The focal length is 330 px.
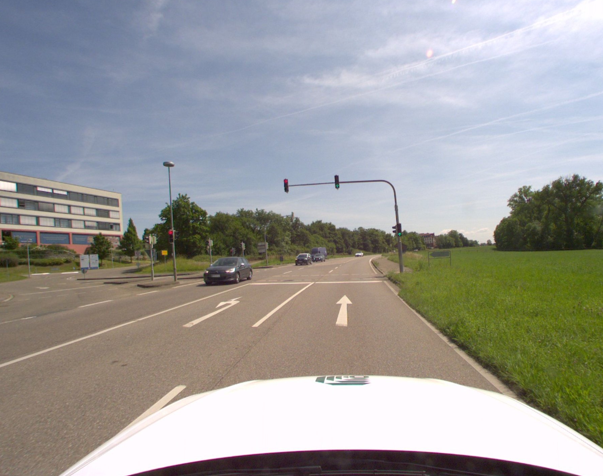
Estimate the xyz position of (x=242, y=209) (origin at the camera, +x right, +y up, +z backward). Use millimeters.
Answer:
(-13369, 6493, -79855)

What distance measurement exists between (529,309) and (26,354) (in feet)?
28.6

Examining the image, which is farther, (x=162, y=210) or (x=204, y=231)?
(x=204, y=231)

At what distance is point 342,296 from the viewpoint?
10929mm

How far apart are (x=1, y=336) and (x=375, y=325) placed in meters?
7.69

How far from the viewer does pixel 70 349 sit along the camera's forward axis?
5.82m

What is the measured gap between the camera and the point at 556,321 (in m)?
4.71

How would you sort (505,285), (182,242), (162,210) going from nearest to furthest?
1. (505,285)
2. (182,242)
3. (162,210)

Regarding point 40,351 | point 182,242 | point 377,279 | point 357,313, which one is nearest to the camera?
point 40,351

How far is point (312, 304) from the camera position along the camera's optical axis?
9765mm

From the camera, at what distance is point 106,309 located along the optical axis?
10729 mm

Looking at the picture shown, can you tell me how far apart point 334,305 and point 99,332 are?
18.0 ft

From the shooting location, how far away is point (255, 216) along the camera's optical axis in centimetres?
8019

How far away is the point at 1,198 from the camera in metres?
88.8

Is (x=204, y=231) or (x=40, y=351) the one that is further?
(x=204, y=231)

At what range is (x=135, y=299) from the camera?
13.0 meters

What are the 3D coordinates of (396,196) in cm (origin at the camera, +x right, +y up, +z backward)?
(614, 263, -2045)

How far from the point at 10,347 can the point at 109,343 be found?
167cm

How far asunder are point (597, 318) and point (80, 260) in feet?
316

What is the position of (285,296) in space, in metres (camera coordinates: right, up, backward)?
(-0.49, -2.05, -11.55)

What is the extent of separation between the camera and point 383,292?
1182cm

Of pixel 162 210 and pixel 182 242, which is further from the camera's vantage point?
pixel 162 210

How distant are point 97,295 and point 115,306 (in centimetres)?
551
